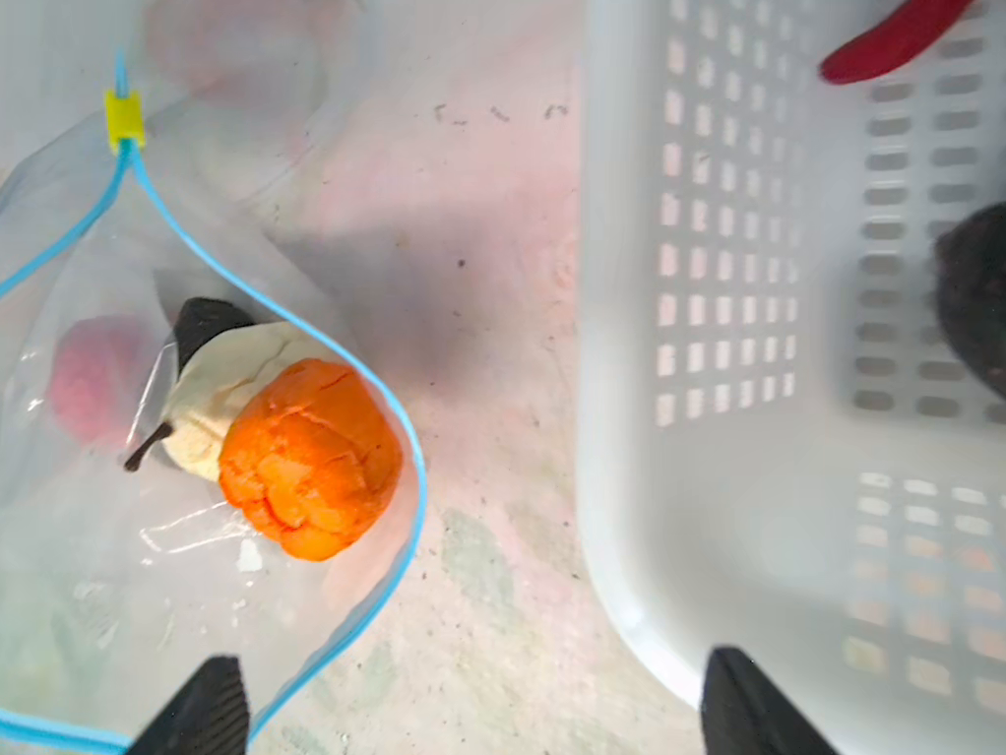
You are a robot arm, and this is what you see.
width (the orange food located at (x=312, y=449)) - 6 cm.
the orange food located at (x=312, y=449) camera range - 21 cm.
